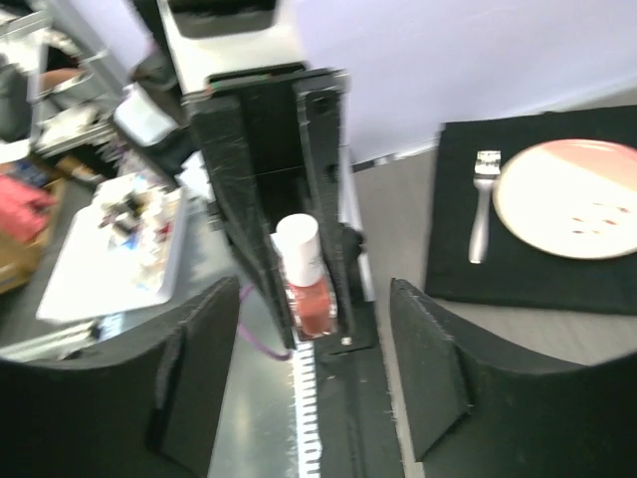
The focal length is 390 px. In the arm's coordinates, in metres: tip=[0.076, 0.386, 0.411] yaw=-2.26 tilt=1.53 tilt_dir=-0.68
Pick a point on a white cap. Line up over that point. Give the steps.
White cap: at (297, 229)
Going straight down, the gripper lands at: (423, 449)
Offset right in the image ≈ -0.003 m
Offset up in the image ≈ 0.019 m
Image right, in the arm's axes = (cos(yaw), sin(yaw)) = (cos(-2.26), sin(-2.26)) = (-0.636, -0.772)
Image up, in the arm's axes = (-sin(yaw), cos(yaw)) = (0.772, -0.636)
Move = offset right * image right + offset up * image up = -0.003 * (-0.636, -0.772) + 0.019 * (0.772, -0.636) = (0.017, -0.010) m
Goal = tip + move = (0.076, 0.386) + (0.017, -0.010) = (0.093, 0.376) m
Distance to move = sqrt(0.017^2 + (-0.010)^2) = 0.01972 m
Lined up before the move (within 0.02 m)? 0.01972 < 0.02, so yes
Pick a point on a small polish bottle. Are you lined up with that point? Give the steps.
Small polish bottle: at (309, 284)
Going straight down, the gripper lands at: (423, 449)
Offset right in the image ≈ -0.007 m
Offset up in the image ≈ 0.011 m
Image right, in the arm's axes = (cos(yaw), sin(yaw)) = (cos(-2.26), sin(-2.26)) = (-0.636, -0.772)
Image up, in the arm's axes = (-sin(yaw), cos(yaw)) = (0.772, -0.636)
Move = offset right * image right + offset up * image up = -0.007 * (-0.636, -0.772) + 0.011 * (0.772, -0.636) = (0.013, -0.002) m
Goal = tip + move = (0.076, 0.386) + (0.013, -0.002) = (0.089, 0.384) m
Distance to move = sqrt(0.013^2 + (-0.002)^2) = 0.013 m
Lined up (within 0.02 m)? 0.013 < 0.02, so yes
